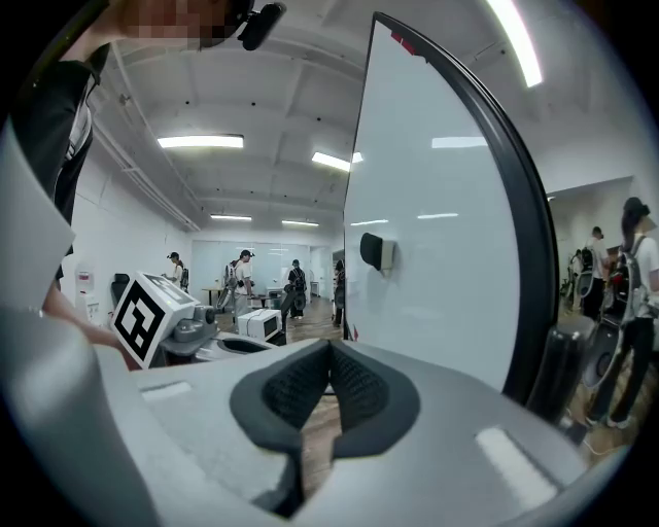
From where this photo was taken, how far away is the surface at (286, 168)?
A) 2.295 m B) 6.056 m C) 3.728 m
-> C
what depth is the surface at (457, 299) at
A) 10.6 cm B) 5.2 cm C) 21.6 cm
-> A
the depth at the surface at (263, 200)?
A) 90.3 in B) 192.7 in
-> B
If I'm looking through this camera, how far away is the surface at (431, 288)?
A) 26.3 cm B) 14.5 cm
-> B
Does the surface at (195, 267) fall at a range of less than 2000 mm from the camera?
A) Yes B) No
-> B
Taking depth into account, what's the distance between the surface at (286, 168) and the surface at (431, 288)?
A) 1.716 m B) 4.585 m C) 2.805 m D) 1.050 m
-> B
